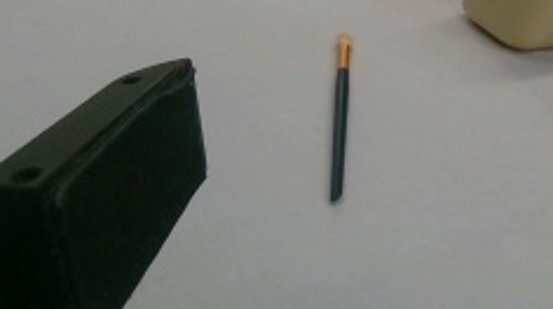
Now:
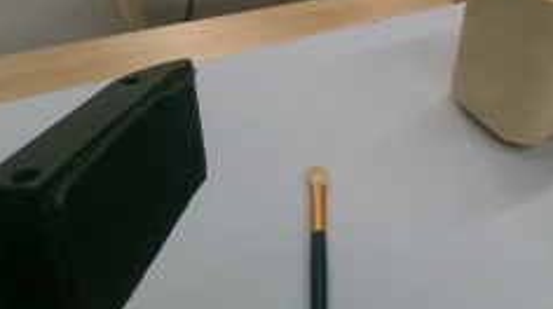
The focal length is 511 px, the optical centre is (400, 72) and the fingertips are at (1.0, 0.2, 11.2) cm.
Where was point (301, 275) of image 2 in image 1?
[328, 94]
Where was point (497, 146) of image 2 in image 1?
[499, 48]
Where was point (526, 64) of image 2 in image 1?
out of view
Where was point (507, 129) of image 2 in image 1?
[507, 34]
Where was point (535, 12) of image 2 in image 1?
out of view
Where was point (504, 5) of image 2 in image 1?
out of view
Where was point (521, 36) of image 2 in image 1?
out of view
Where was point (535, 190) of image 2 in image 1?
[530, 77]
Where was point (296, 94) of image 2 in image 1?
out of view
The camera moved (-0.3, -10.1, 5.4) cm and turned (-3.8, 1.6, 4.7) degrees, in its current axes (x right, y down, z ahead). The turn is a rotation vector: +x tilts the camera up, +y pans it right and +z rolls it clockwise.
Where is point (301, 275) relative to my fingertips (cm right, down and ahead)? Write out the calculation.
In image 1: (328, 94)
Lens distortion: small
Corrected for the turn = (328, 94) rotated by (3.8, -1.6, -4.7) degrees = (314, 67)
Parallax in y = 67 - 275 = -208 px
Pixels from centre = 67 - 72 = -5 px
Depth = (focal length * move down - pixels from centre * move ahead) / parallax = (511 * (-10.1) - (-5) * 5.4) / (-208) = (-5161.1 - (-27)) / (-208) = -5134.1 / (-208) = 24.7 cm
Right of the camera = (x - centre x) * depth / focal length = (301 - 400) * 24.7 / 511 = -4.8 cm
Down from the camera = (y - centre y) * depth / focal length = (275 - 72) * 24.7 / 511 = 9.8 cm
From the fingertips = (right, down, depth) - fingertips = (-4.8, 9.8, 24.7) - (1.0, 0.2, 11.2) = (-5.8, 9.6, 13.5) cm
If I closed now, would that point be between the fingertips? no
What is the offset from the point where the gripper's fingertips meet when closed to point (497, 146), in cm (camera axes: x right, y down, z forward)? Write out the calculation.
In image 1: (499, 48)
Lens distortion: small
Corrected for the turn = (499, 48) rotated by (3.8, -1.6, -4.7) degrees = (481, 7)
Parallax in y = 7 - 146 = -139 px
Pixels from centre = 7 - 72 = -65 px
Depth = (focal length * move down - pixels from centre * move ahead) / parallax = (511 * (-10.1) - (-65) * 5.4) / (-139) = (-5161.1 - (-351)) / (-139) = -4810.1 / (-139) = 34.6 cm
Right of the camera = (x - centre x) * depth / focal length = (497 - 400) * 34.6 / 511 = 6.6 cm
Down from the camera = (y - centre y) * depth / focal length = (146 - 72) * 34.6 / 511 = 5.0 cm
From the fingertips = (right, down, depth) - fingertips = (6.6, 5.0, 34.6) - (1.0, 0.2, 11.2) = (5.6, 4.8, 23.4) cm
If I closed now, would that point be between the fingertips? no
